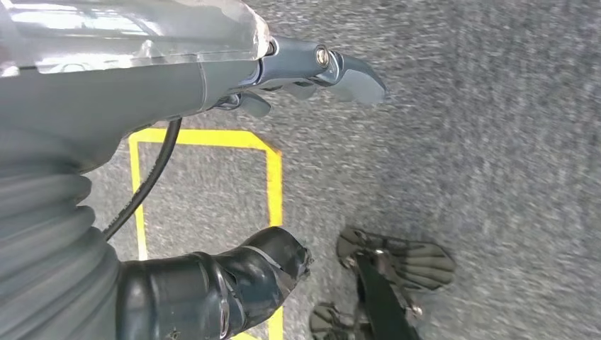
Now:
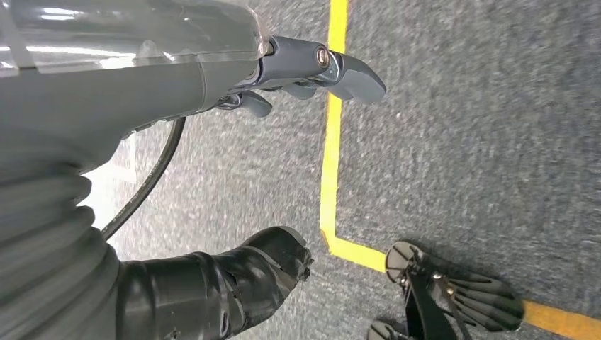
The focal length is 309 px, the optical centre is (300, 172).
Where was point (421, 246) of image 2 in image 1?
[363, 229]
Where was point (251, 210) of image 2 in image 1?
[201, 210]
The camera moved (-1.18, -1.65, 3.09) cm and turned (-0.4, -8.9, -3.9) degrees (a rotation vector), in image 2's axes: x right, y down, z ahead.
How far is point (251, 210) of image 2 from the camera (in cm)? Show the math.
In image 1: (201, 210)
Lens distortion: small
Corrected for the turn = (201, 210) rotated by (0.4, 8.9, 3.9) degrees = (250, 201)
Disparity in y = 201 - 210 = -9 px, too small to triangulate
Estimated depth: about 78.2 cm
